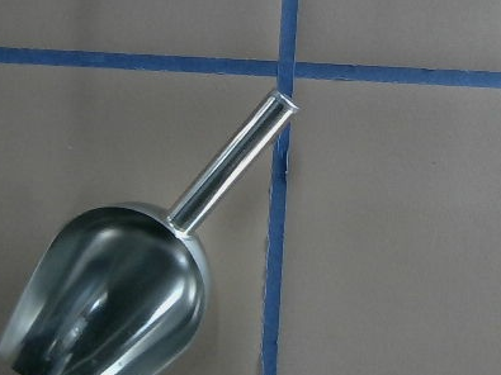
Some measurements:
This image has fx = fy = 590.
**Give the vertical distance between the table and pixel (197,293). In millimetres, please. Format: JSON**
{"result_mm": 36}

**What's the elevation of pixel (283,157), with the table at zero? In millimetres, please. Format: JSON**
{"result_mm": 0}

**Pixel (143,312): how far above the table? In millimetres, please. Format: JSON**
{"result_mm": 36}

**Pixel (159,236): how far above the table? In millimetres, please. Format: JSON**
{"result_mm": 43}

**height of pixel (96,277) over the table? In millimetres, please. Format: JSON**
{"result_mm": 39}

